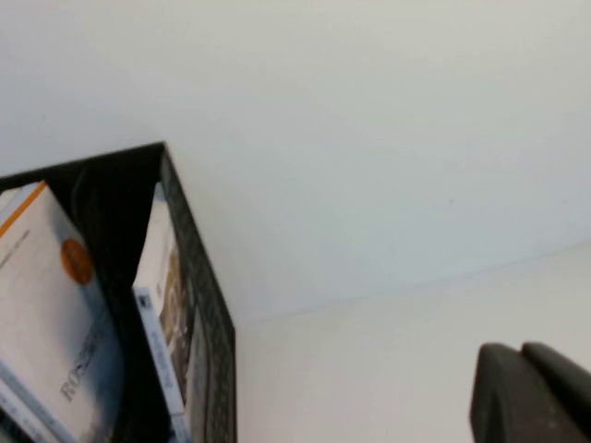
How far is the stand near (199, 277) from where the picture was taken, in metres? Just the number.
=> 0.599
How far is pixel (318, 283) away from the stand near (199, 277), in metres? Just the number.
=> 0.182
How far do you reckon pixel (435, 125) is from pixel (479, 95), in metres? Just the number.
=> 0.054
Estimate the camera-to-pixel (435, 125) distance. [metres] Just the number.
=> 0.613
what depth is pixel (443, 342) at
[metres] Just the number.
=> 0.637
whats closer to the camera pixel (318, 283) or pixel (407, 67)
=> pixel (407, 67)
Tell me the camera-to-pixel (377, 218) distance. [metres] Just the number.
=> 0.675
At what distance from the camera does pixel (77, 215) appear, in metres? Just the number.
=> 0.570
